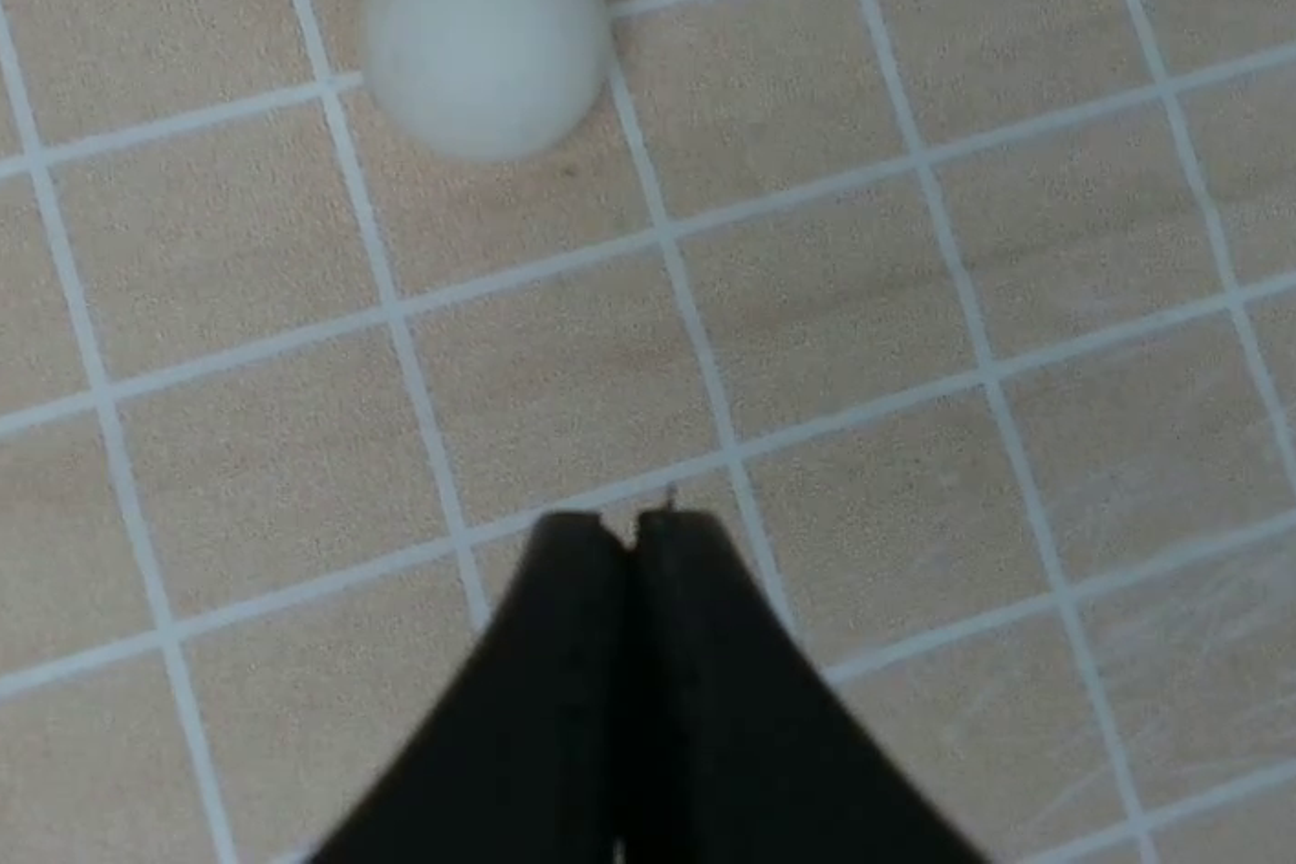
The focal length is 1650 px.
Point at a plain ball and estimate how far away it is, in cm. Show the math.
Location: (487, 30)
Edge pixels: (361, 35), (612, 35)
Size in pixels = 612 - 361 = 251 px
Actual size ≈ 3.9 cm
Distance = focal length × actual size / size in pixels = 1650 × 3.9 / 251 = 25.6 cm
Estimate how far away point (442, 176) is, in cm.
27.7
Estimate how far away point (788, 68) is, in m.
0.289
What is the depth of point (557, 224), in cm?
27.8
